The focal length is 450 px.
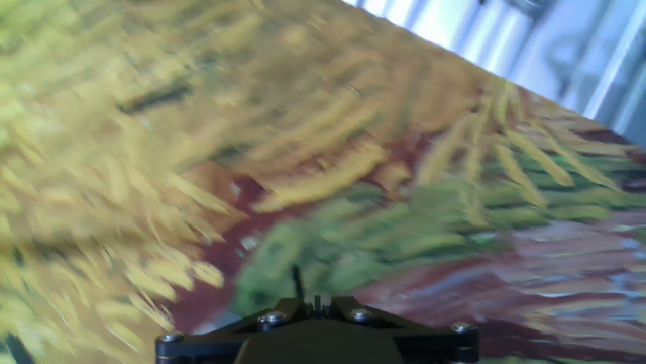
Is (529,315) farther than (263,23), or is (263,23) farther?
(263,23)

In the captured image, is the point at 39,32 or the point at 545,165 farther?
the point at 39,32

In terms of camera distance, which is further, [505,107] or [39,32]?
[39,32]

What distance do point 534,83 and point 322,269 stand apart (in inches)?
8.06

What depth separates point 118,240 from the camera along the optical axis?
1.141 feet

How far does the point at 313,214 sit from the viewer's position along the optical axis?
1.110ft

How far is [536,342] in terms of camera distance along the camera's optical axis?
12.70 inches

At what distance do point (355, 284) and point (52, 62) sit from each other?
11.41 inches

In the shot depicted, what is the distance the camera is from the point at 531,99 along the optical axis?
13.00 inches

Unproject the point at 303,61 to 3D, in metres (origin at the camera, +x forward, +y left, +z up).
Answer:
(0.343, 0.017, 0.088)

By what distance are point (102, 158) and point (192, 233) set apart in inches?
3.59

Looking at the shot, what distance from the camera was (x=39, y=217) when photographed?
353 millimetres

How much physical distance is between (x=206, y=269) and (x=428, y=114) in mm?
201

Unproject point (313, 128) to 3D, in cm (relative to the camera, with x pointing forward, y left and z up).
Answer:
(34.1, 1.0, 3.7)

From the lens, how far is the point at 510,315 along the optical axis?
32.5 centimetres

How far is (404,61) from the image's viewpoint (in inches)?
13.29

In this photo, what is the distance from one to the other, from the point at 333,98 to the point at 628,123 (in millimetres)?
211

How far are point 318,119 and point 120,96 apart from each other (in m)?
0.154

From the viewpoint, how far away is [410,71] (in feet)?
1.106

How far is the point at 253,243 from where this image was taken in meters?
0.341

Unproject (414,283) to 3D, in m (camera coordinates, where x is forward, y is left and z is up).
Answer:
(0.330, -0.064, -0.076)
